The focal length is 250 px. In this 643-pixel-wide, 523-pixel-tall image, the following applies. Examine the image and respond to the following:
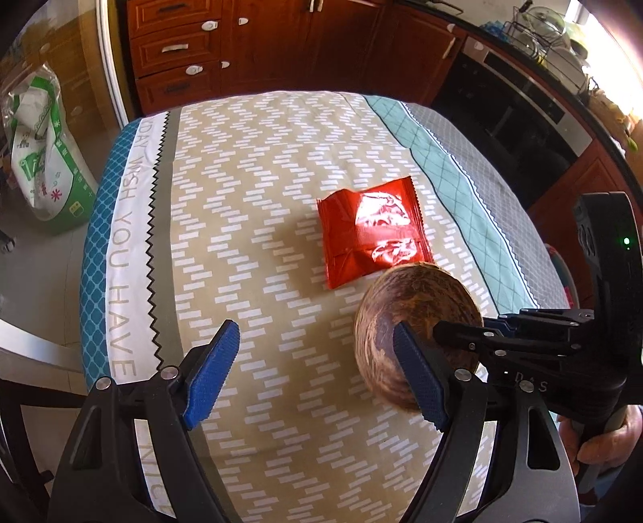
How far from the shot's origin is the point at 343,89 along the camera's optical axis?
3.889ft

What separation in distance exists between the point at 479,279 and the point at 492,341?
0.430 ft

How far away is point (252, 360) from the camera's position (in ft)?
0.487

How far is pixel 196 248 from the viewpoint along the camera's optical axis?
17.5 cm

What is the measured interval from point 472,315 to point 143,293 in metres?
0.250

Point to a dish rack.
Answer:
(542, 31)

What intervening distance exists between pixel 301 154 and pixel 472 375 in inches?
9.50

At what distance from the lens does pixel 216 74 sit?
33.88 inches

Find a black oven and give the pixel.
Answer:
(518,108)

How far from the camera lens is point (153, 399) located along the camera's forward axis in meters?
0.056

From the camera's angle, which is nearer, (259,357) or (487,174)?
(259,357)

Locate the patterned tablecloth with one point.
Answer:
[249,209]

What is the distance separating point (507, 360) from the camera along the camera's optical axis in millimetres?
86

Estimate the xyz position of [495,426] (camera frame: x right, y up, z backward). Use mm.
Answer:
(169, -153, -144)

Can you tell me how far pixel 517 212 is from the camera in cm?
29.3

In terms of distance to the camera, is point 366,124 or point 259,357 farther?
point 366,124

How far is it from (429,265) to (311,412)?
0.448 ft

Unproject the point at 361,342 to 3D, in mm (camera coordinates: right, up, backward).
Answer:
(30, -51, -149)

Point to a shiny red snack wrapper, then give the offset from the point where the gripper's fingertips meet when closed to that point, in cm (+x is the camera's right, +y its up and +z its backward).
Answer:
(373, 231), offset (4.2, 5.6, -3.9)

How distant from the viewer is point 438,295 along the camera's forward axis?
181 mm

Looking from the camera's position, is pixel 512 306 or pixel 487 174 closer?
pixel 512 306
